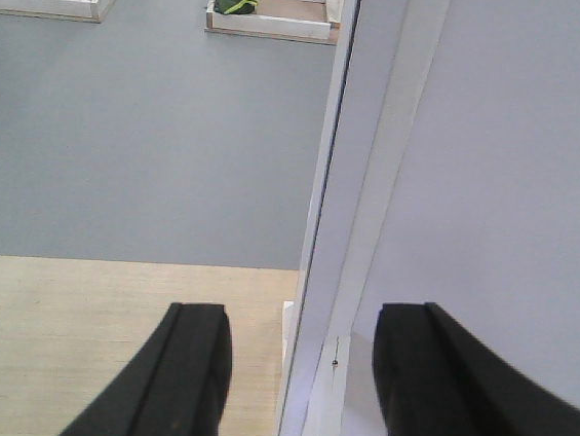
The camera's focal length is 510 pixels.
Q: Say whether the surface at [5, 49] is located less than 500 cm from the camera that shot this. Yes or no?
A: yes
Q: Is the surface at [531, 359] or is the surface at [348, 270] the farther one from the camera? Answer in a sentence.
A: The surface at [531, 359] is more distant.
Q: How far is the surface at [224, 231] to the surface at [5, 49]? A rough figure will do. Answer in a sentence.
A: It comes to 138 cm.
Q: Work out how far the surface at [465, 351] is from the camera's viewpoint. A rough figure will do. Tell me briefly.
A: 9 cm from the camera.
Q: How far is the surface at [459, 388] to the surface at [465, 351]? A rough figure will do. Tell me briefly.
A: Around 1 cm, point to point.
Q: Of the two, the surface at [71, 60] and the surface at [224, 231], which one is farther back? Answer in a sentence.
A: I'd go with the surface at [71, 60].
